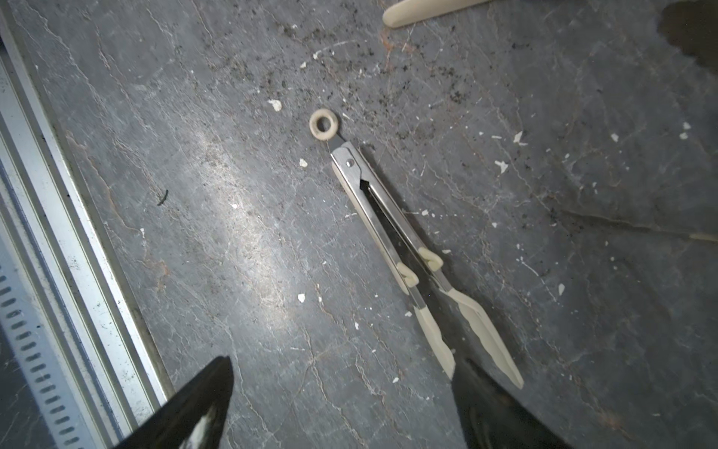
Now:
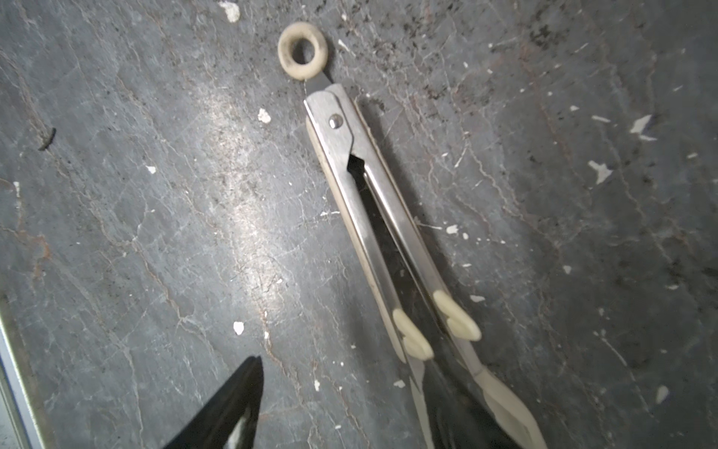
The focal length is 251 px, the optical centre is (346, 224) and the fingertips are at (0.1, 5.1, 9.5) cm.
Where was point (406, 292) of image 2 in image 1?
[404, 255]
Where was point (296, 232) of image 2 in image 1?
[331, 230]
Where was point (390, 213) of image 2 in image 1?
[387, 209]
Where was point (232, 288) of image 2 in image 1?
[294, 273]
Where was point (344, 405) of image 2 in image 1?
[375, 335]
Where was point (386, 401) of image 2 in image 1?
[401, 327]
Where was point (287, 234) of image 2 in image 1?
[326, 232]
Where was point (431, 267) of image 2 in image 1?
[416, 236]
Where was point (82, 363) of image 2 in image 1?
[196, 343]
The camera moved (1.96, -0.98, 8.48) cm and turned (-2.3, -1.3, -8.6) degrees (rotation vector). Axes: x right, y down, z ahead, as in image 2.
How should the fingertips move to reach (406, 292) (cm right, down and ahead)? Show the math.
In image 1: (404, 255)
Lens distortion: small
Without the rotation = (404, 255) rotated by (2.3, 1.3, 8.6) degrees = (405, 254)
Disparity in y = 254 - 292 = -38 px
Pixels from centre = 254 - 224 = 30 px
Depth = (focal length · move down - pixels from centre · move ahead) / disparity = (251 · (-0.98) - 30 · 8.48) / (-38) = (-245.98 - 254.4) / (-38) = -500.38 / (-38) = 13.2 cm
Right of the camera ≈ 3.2 cm
Down from the camera ≈ 3.3 cm
Offset = (right, down, depth) - fingertips = (3.2, 3.3, 13.2) - (0.1, 5.1, 9.5) = (3.1, -1.8, 3.7) cm
Would the fingertips close on that exact spot? no
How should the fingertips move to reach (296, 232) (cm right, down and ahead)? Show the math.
In image 1: (331, 230)
Lens distortion: small
Without the rotation = (331, 230) rotated by (2.3, 1.3, 8.6) degrees = (337, 218)
Disparity in x = 337 - 296 = 41 px
Pixels from centre = 337 - 346 = -9 px
Depth = (focal length · move right - pixels from centre · move ahead) / disparity = (251 · 1.96 - (-9) · 8.48) / 41 = (491.96 - (-76.32)) / 41 = 568.28 / 41 = 13.9 cm
Right of the camera = (x - centre x) · depth / focal length = (296 - 346) · 13.9 / 251 = -2.8 cm
Down from the camera = (y - centre y) · depth / focal length = (232 - 224) · 13.9 / 251 = 0.4 cm
Offset = (right, down, depth) - fingertips = (-2.8, 0.4, 13.9) - (0.1, 5.1, 9.5) = (-2.9, -4.7, 4.4) cm
Would the fingertips close on that exact spot? no
